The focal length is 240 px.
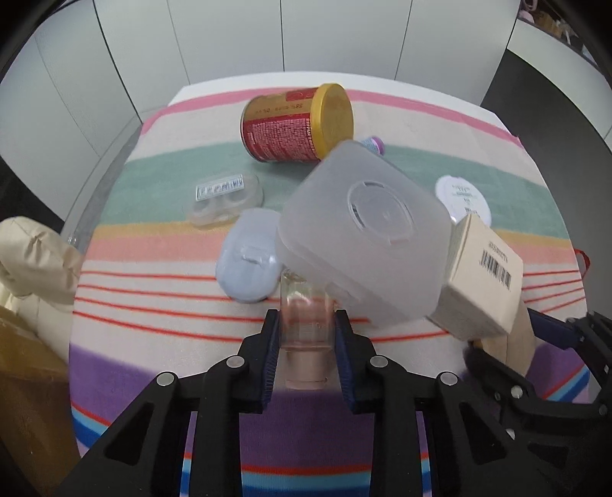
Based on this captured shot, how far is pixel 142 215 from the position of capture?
15.7cm

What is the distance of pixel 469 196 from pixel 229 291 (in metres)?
0.188

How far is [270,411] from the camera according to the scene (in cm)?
10.7

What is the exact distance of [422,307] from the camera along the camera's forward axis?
3.70 inches

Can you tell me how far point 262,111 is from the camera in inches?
4.92

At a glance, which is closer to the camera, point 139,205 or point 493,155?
point 139,205

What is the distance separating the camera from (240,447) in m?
0.097

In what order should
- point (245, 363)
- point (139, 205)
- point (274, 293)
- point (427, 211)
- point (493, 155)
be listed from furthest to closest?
1. point (493, 155)
2. point (139, 205)
3. point (274, 293)
4. point (427, 211)
5. point (245, 363)

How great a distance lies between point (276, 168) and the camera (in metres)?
0.172

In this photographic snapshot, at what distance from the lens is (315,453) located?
97mm

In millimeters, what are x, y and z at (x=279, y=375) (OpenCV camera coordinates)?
(-13, 64, 116)

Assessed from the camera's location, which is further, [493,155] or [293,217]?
[493,155]

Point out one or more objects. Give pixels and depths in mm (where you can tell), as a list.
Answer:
- pale blue case (251,260): 131 mm
- small clear glass bottle (304,317)
- frosted plastic container (363,237): 97 mm
- beige cardboard box (482,279): 91 mm
- cream bag (34,260)
- yellow lid (336,118): 126 mm

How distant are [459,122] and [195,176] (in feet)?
1.044

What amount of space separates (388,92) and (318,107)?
21.4 centimetres

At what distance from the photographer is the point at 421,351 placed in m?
0.120

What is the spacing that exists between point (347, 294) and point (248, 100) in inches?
9.76

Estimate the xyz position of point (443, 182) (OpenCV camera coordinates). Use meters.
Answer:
(0.109, -0.059, 0.152)
